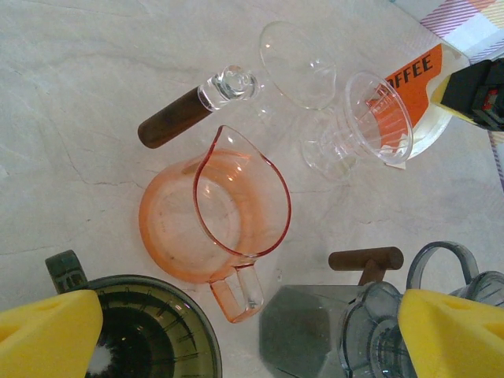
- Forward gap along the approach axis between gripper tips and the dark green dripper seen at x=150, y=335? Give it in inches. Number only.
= 2.5
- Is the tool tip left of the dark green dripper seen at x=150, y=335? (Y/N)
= N
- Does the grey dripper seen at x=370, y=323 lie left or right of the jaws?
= right
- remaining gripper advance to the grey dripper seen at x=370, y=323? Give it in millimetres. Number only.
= 79
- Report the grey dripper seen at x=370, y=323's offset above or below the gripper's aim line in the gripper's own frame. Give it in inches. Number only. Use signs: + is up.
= -3.9
